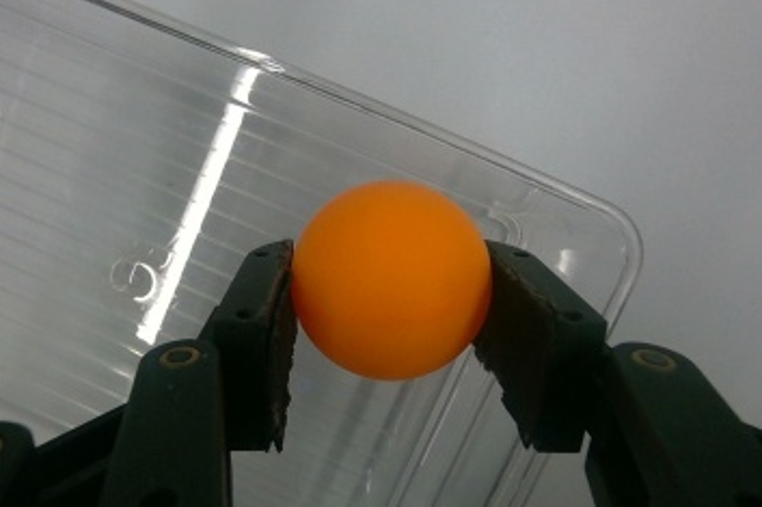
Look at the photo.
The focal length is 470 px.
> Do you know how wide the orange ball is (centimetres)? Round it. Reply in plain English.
For the orange ball, the width is 3 centimeters.
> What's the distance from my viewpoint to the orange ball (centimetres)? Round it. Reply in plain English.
The camera sees the orange ball at a depth of 7 centimeters.
